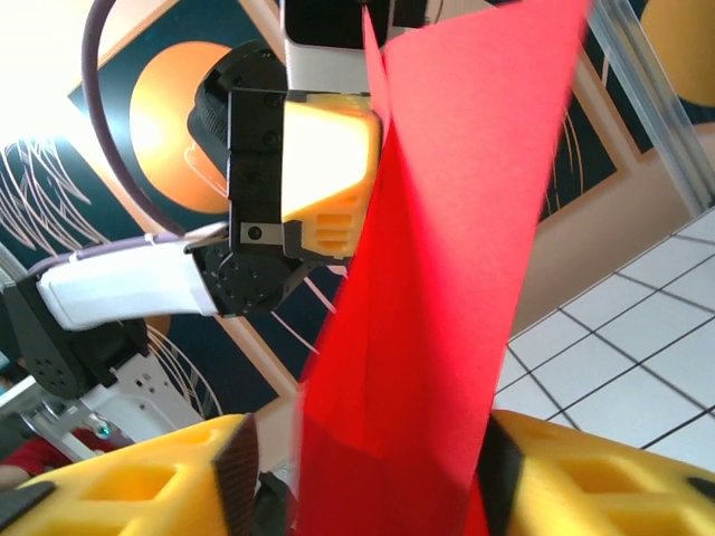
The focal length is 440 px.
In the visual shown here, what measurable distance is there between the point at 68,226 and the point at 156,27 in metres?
0.355

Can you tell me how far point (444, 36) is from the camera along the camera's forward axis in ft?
0.248

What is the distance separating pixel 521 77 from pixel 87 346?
1.389ft

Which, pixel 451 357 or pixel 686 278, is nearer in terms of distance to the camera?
pixel 451 357

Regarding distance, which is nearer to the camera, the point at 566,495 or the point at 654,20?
the point at 566,495

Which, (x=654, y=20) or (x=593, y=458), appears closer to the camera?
(x=593, y=458)

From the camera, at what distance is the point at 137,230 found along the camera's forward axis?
736 millimetres

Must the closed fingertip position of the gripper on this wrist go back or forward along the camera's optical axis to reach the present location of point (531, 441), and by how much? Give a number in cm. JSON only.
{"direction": "back", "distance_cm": 1.9}

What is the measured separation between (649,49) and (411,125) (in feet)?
2.520

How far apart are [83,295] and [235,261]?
0.164 m

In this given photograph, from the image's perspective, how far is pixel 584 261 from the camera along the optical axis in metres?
0.742

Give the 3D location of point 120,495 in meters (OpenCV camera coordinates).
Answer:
(-0.037, 0.035, 0.068)

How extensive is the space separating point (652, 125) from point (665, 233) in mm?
181

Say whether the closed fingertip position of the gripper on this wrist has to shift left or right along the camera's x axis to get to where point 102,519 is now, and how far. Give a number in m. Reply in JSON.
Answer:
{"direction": "left", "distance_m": 0.036}

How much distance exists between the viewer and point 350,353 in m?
0.085

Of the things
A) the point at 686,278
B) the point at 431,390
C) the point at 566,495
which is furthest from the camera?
the point at 686,278

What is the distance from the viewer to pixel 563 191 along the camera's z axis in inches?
28.57

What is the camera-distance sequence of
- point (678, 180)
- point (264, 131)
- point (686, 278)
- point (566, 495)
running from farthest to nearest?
1. point (678, 180)
2. point (686, 278)
3. point (264, 131)
4. point (566, 495)

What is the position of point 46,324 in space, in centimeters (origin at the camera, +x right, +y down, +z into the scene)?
(-25.9, 4.3, 36.5)

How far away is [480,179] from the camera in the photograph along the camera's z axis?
0.235ft

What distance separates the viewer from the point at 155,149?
679 millimetres

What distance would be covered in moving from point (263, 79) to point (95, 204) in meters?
0.615

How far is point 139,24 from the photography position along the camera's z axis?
63.9 cm

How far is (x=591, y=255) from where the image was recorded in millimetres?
740

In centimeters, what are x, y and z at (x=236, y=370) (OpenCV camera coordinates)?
(-21.7, 17.5, 79.2)

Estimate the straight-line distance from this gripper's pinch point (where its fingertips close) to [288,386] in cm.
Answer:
73.6

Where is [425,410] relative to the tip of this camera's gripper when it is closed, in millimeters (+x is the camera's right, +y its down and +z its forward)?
(11, -9, -11)
